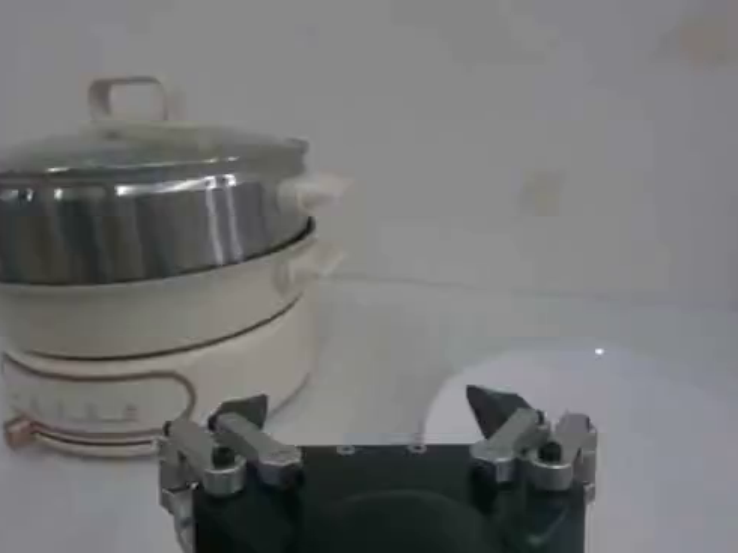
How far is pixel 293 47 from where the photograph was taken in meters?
0.669

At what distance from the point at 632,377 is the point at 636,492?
0.503ft

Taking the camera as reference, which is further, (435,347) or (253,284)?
(435,347)

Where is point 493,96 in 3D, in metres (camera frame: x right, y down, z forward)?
(0.155, -0.224, 0.620)

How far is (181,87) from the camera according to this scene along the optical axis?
0.727 metres

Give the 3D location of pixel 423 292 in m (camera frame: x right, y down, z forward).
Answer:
(0.075, 0.022, 0.699)

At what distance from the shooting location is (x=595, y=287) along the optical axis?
67.1cm

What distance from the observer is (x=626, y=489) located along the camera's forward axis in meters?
0.345

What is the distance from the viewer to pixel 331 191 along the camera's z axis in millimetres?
380

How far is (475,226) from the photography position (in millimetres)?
680

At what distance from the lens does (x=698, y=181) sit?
1.974ft

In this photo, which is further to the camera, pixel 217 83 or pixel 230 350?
pixel 217 83

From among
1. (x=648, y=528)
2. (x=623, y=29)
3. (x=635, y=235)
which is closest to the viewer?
(x=648, y=528)

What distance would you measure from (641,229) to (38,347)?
0.661 metres

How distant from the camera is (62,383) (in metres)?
0.337

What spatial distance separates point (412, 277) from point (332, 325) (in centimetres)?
17.5

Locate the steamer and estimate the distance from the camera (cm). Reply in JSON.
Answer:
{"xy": [134, 226], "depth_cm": 30.3}

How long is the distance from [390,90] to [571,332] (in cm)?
38.0
